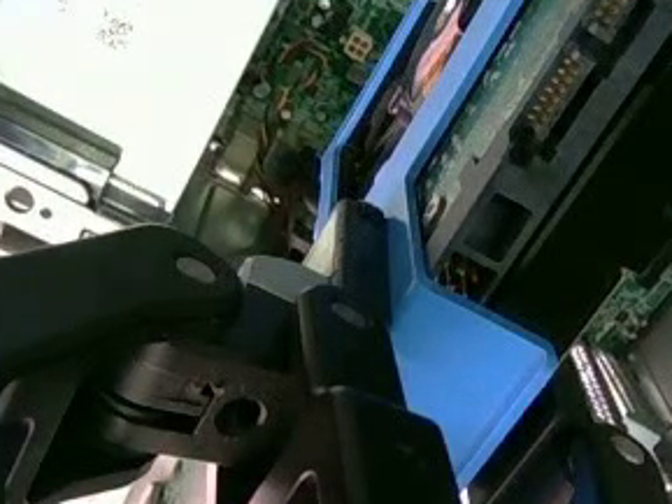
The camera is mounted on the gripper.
**Question:** What depth does the camera see the spot at pixel [661, 270] at? A rough figure will do.
**Answer:** roughly 473 millimetres

**Question:** how far away is the spot at pixel [117, 463] from the camera in this shot
A rough figure will do.
**Answer:** roughly 104 millimetres

**Question:** From the camera, how far is the spot at pixel [22, 447]? A rough figure will do.
**Answer:** roughly 93 millimetres

**Question:** Find out if the spot at pixel [319, 342] is farther than 80 millimetres from the camera
Return a boolean.
**Answer:** true

**Question:** Next, the distance between the spot at pixel [319, 342] and the spot at pixel [117, 463]. A rough figure will do.
**Answer:** roughly 27 millimetres

**Question:** How far into the scene is the spot at pixel [145, 163], counting from the camera? A rough figure will do.
**Answer:** roughly 310 millimetres

